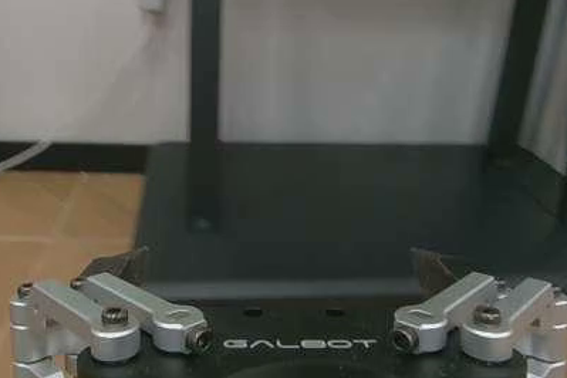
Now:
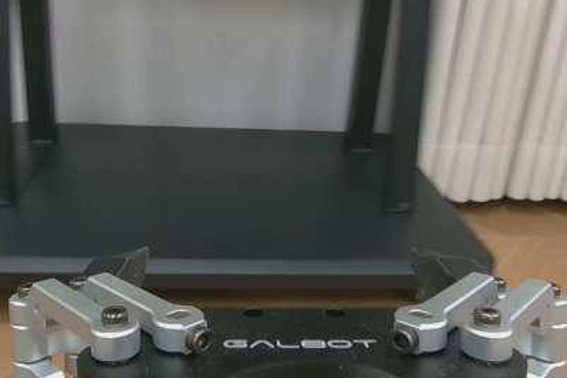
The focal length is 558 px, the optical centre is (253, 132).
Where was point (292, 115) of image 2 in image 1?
[424, 130]
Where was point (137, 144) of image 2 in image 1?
[293, 162]
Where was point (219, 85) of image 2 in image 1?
[357, 102]
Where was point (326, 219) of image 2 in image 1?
[512, 234]
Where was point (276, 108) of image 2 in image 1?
[410, 123]
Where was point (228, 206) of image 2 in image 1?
[415, 224]
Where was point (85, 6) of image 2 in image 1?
[234, 28]
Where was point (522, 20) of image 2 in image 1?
out of view
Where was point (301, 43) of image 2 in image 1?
[439, 60]
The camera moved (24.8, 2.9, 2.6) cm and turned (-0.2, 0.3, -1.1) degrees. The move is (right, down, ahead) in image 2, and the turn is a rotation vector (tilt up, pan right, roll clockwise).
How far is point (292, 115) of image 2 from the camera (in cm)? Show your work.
Same point in image 1: (424, 130)
Lens distortion: small
Without the rotation = (424, 130) rotated by (0.2, -0.3, 1.1) degrees = (421, 131)
Parallax in x = 421 - 292 = 129 px
Pixels from centre = 421 - 253 = 168 px
Depth = (focal length × move right - pixels from centre × move ahead) / parallax = (558 × 24.8 - 168 × 2.6) / 129 = (13838.4 - 436.8) / 129 = 13401.6 / 129 = 103.9 cm
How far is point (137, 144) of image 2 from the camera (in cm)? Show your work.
Same point in image 1: (293, 162)
Lens distortion: small
Without the rotation = (293, 162) rotated by (0.2, -0.3, 1.1) degrees = (289, 161)
Parallax in x = 289 - 137 = 152 px
Pixels from centre = 289 - 253 = 36 px
Depth = (focal length × move right - pixels from centre × move ahead) / parallax = (558 × 24.8 - 36 × 2.6) / 152 = (13838.4 - 93.6) / 152 = 13744.8 / 152 = 90.4 cm
